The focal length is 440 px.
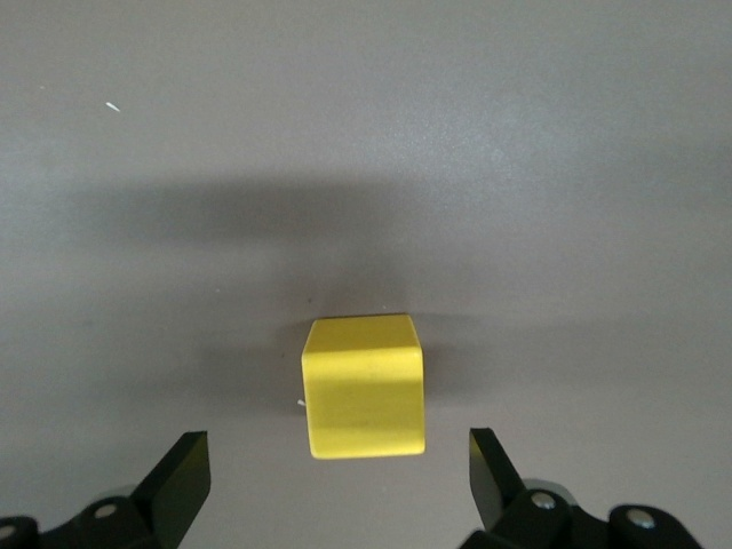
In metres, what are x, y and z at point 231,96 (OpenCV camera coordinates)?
(-0.064, -0.083, 0.204)

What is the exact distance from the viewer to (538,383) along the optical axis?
234 mm

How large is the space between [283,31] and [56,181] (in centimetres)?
13.1

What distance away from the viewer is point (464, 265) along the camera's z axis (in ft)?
0.73

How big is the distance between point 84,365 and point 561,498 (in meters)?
0.23

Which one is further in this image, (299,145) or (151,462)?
(151,462)

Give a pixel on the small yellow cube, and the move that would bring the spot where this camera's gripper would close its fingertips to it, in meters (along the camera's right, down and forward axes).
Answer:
(364, 386), offset (0.009, -0.014, 0.019)

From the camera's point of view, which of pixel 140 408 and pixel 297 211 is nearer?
pixel 297 211

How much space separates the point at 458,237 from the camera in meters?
0.22

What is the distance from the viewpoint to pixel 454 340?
230 millimetres

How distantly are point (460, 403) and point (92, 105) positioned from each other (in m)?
0.23

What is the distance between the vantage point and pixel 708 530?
252mm

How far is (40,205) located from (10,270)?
0.04 metres

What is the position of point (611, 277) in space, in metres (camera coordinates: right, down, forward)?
(0.122, 0.001, 0.222)

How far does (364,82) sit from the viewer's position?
203 millimetres

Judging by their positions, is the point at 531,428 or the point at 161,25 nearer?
the point at 161,25

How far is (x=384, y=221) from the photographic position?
217 mm

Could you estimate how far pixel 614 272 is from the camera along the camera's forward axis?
0.22 meters
